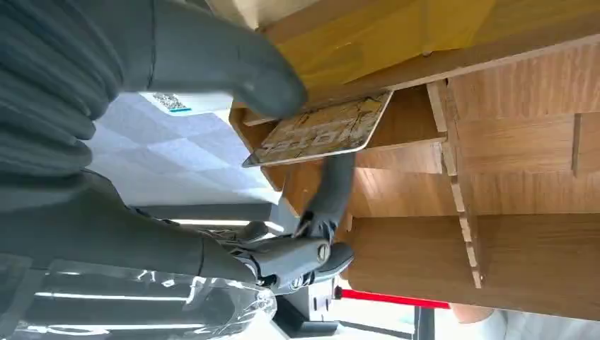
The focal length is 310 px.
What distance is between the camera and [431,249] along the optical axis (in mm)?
226

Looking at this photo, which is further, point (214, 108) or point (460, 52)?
point (214, 108)

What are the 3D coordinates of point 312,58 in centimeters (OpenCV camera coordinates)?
(0.6, -5.7, 15.4)

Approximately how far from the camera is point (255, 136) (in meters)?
0.18

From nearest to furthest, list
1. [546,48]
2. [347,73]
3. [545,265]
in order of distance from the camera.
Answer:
1. [546,48]
2. [347,73]
3. [545,265]

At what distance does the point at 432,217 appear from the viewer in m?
0.23

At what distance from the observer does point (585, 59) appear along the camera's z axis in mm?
112

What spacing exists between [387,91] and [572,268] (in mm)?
165

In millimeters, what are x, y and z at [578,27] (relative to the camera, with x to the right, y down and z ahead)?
(83, -43, 91)

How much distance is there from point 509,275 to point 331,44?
0.18 m

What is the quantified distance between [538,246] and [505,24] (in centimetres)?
15.4

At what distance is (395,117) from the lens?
14.4 cm

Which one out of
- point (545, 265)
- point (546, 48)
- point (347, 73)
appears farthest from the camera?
point (545, 265)

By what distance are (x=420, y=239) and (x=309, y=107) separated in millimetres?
151

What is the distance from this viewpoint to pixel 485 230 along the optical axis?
212mm

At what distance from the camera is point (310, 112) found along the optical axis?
0.468 feet

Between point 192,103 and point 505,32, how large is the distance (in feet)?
0.65

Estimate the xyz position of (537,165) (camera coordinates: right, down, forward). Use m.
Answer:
(0.124, -0.004, 0.159)

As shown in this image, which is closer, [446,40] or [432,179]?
[446,40]

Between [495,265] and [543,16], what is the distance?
160 mm

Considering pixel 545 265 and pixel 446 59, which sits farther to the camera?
pixel 545 265

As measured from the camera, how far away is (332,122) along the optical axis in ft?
0.39

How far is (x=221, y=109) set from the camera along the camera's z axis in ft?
0.76
